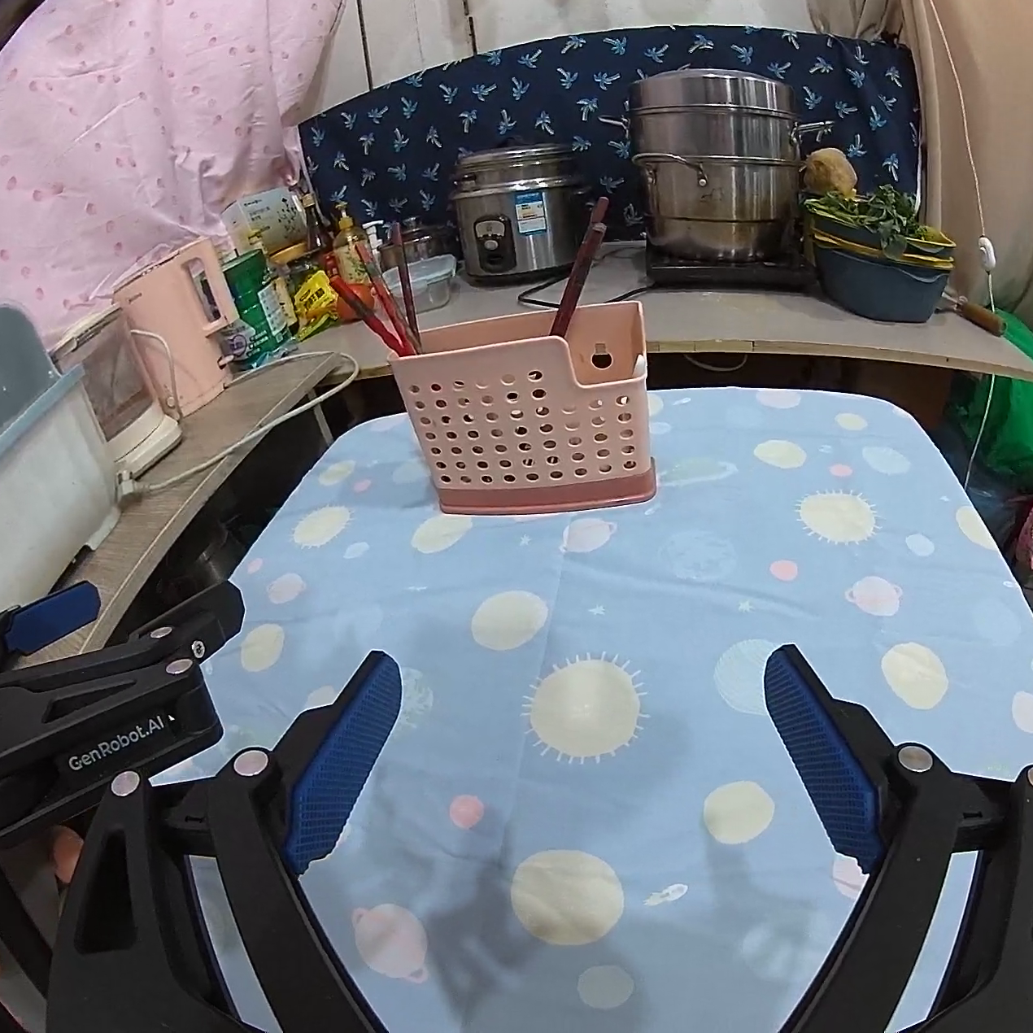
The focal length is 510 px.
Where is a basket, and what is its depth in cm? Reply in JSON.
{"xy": [529, 421], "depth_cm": 35.4}
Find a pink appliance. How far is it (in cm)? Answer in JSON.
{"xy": [181, 322], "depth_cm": 51.2}
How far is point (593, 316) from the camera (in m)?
0.358
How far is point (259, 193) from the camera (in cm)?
79.9
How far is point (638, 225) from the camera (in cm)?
102.0
